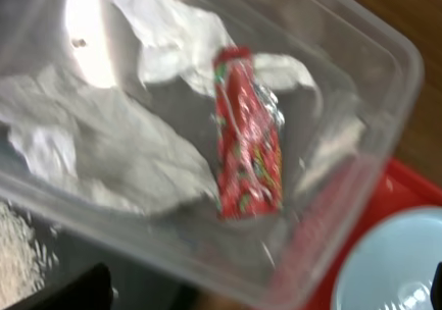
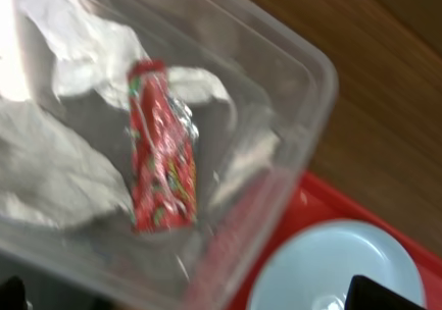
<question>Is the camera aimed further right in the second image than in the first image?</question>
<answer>yes</answer>
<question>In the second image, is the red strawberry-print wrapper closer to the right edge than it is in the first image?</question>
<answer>no</answer>
